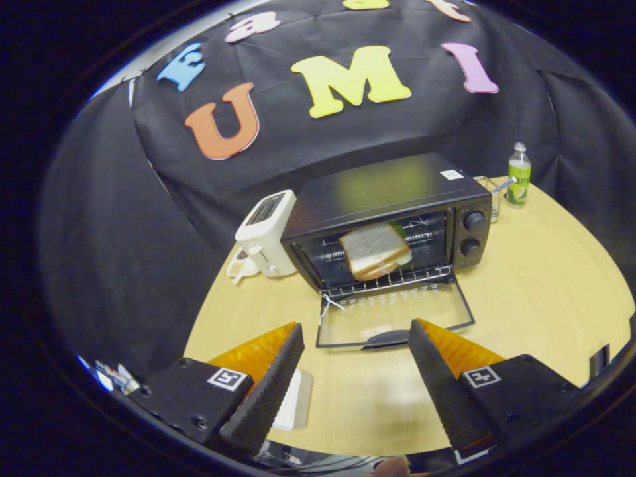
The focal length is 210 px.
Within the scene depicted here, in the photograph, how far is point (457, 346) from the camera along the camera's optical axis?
0.281ft

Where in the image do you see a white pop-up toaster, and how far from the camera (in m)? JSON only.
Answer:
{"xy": [265, 233], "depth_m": 0.441}

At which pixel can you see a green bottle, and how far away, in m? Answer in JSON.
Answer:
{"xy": [519, 175], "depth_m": 0.318}

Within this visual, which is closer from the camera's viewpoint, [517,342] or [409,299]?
[517,342]

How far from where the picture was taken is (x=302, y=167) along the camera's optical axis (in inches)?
26.81

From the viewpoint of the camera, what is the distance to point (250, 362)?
0.09 metres

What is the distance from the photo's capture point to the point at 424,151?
58.6 centimetres

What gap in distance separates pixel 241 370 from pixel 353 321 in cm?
31.3

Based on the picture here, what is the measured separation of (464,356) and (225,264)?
77.2cm

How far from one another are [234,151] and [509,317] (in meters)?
0.92

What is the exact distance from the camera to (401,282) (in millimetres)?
357

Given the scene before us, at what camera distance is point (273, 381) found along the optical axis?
3.19 inches

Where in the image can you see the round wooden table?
(542,298)

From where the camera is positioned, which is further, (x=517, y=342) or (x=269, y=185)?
(x=269, y=185)

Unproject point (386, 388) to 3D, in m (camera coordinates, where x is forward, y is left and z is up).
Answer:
(0.225, -0.087, -0.256)

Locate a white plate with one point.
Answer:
[295, 401]

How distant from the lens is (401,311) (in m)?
0.34

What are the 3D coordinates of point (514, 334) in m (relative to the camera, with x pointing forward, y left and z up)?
(0.193, -0.303, -0.181)

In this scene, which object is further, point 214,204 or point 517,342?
point 214,204

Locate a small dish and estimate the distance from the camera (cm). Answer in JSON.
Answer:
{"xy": [238, 267], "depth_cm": 61.8}

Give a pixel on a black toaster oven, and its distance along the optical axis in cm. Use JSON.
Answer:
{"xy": [390, 199], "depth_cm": 30.3}

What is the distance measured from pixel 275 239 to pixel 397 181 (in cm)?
28.1

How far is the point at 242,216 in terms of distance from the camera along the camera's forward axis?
82.1 centimetres
